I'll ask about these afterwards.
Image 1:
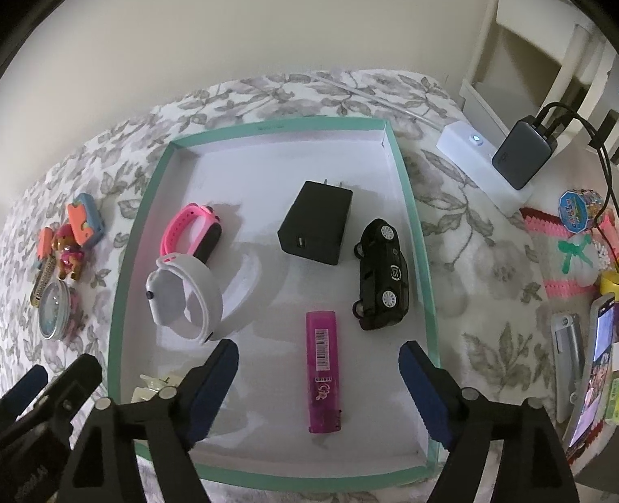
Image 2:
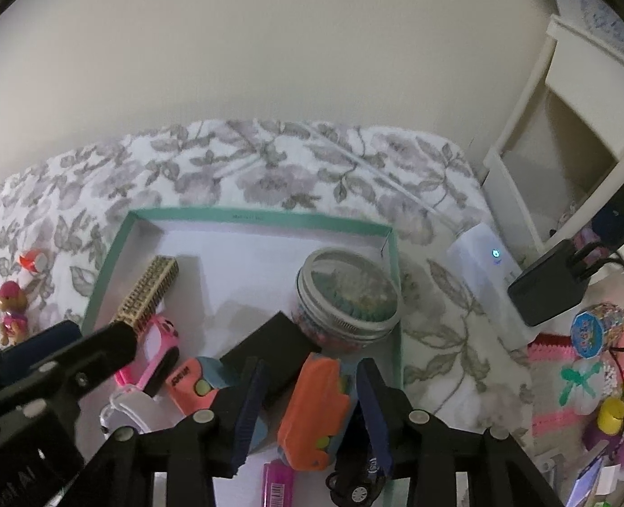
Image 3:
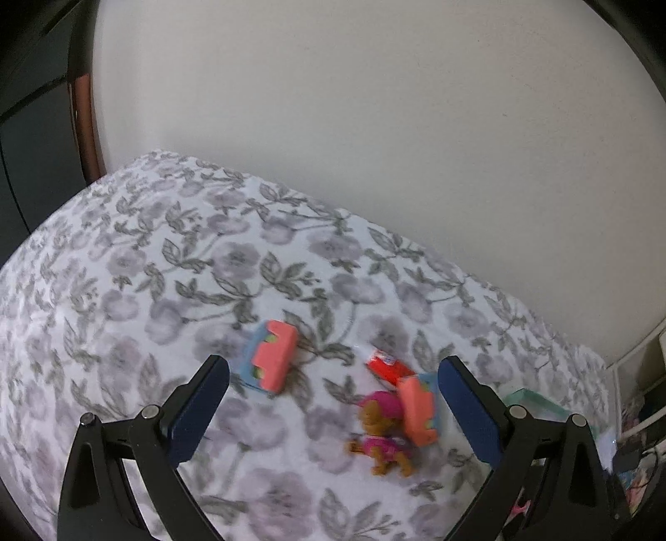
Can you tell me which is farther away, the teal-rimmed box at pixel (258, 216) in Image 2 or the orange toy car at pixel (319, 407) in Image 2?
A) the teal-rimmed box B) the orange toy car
A
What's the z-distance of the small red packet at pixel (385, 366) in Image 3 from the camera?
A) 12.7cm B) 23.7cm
B
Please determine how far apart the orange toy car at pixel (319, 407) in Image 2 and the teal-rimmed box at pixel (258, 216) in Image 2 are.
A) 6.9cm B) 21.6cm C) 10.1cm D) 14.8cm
D
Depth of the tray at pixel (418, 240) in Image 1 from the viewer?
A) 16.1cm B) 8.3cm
A
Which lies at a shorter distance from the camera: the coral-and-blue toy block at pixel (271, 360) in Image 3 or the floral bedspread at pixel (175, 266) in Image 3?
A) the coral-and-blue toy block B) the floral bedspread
A
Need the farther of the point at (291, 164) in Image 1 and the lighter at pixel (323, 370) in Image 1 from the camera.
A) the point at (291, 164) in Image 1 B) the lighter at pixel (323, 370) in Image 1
A
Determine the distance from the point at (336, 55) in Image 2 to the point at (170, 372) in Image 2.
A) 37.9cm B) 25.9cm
A
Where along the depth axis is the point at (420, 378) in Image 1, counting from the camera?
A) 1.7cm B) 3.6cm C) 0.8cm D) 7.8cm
D
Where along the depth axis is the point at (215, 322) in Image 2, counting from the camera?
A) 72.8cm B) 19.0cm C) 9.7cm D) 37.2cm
B
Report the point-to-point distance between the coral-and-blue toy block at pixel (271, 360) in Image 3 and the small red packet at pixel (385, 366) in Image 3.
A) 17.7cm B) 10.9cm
B
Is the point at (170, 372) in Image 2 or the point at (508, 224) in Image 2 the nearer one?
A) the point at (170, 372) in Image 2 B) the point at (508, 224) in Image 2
A
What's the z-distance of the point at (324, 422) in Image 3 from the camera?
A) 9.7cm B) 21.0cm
B
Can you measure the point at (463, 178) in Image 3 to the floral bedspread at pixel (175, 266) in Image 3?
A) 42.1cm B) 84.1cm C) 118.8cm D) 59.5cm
A
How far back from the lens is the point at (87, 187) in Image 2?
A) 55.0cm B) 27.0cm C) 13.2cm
B
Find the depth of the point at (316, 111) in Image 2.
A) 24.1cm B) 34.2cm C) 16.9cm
B
